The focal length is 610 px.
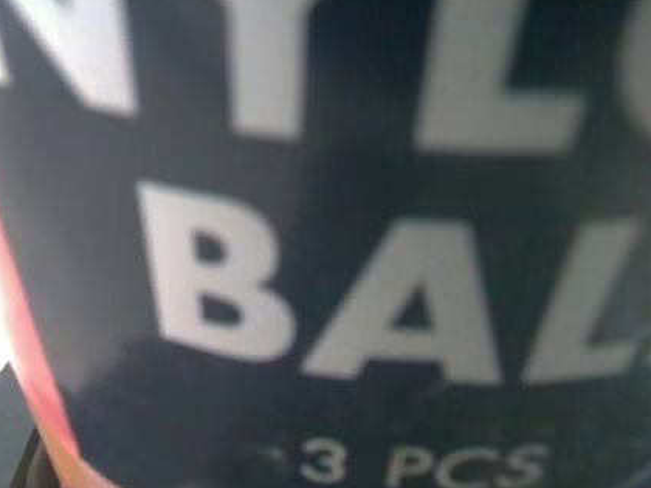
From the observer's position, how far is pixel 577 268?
0.163 feet

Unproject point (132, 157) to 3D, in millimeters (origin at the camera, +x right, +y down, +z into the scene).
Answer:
(-15, -7, 46)

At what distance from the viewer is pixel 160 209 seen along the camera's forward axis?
4.8 cm

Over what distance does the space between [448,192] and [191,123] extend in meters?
0.019

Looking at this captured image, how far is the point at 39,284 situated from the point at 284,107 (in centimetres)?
3.0

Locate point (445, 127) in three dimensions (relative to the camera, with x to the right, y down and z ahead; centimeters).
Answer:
(0.8, -0.8, 4.4)

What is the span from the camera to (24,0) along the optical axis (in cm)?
4.2

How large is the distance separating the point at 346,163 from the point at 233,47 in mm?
11

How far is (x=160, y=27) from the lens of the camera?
0.137 feet

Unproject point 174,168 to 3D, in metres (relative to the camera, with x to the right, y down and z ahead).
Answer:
(-0.012, -0.006, 0.046)

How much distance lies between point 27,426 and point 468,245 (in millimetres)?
49

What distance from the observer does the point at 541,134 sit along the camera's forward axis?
4.4 centimetres

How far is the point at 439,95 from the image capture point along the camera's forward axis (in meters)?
0.043

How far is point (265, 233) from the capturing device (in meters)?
0.047

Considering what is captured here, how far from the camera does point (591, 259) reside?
0.162ft

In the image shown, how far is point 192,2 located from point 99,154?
0.014 metres

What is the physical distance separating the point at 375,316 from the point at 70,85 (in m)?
0.030

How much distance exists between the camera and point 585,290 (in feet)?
0.167
